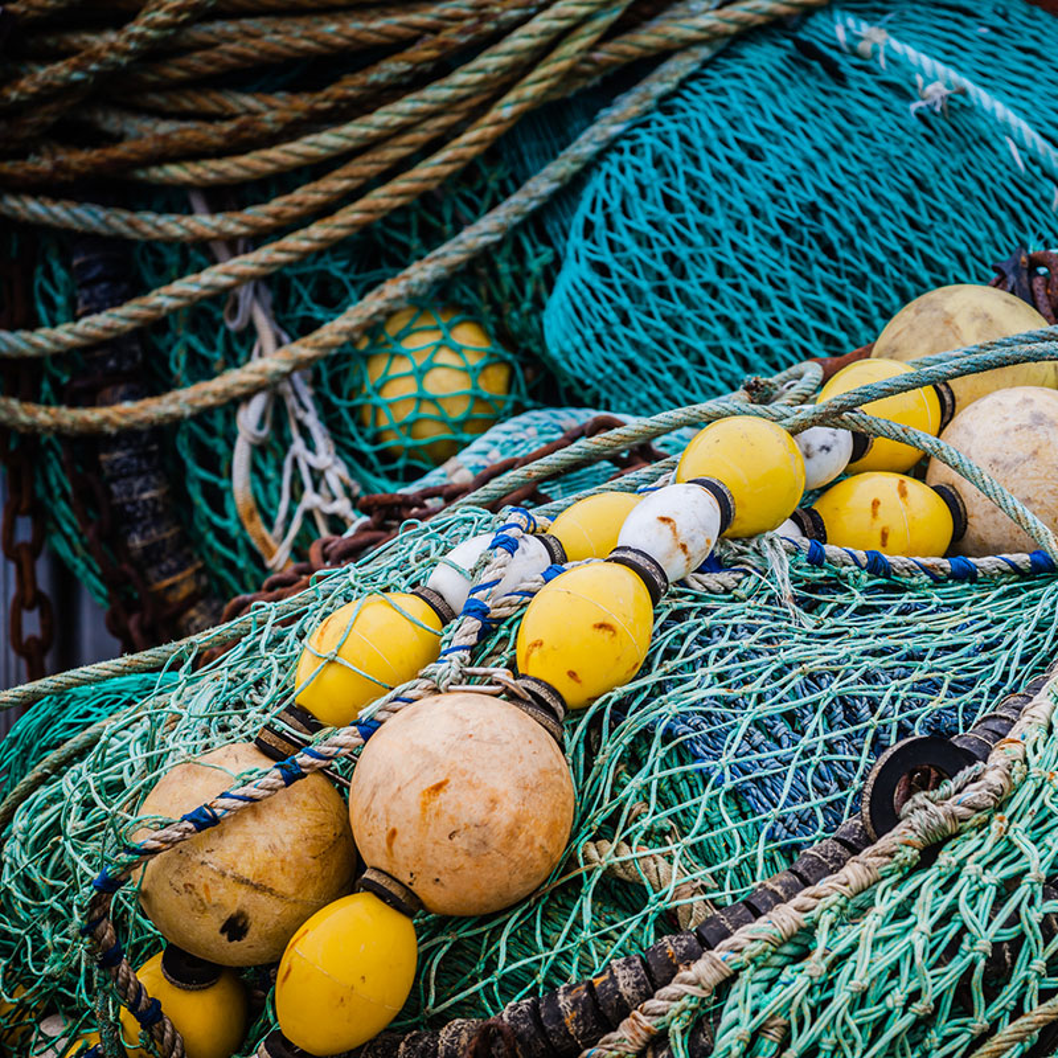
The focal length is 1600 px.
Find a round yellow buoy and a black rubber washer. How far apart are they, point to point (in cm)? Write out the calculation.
Round yellow buoy: pixel (245, 861), depth ≈ 141.8 cm
Black rubber washer: pixel (902, 774), depth ≈ 140.4 cm
Offset in the image plane ≈ 58.5 cm
Depth offset = 141.8 - 140.4 = 1.4 cm
Total distance = √(offset in the image plane² + depth offset²) = √(58.5² + 1.4²) = 58.5 cm
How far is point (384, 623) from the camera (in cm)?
155.5
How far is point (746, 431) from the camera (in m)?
1.66
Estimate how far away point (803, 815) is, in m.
1.44
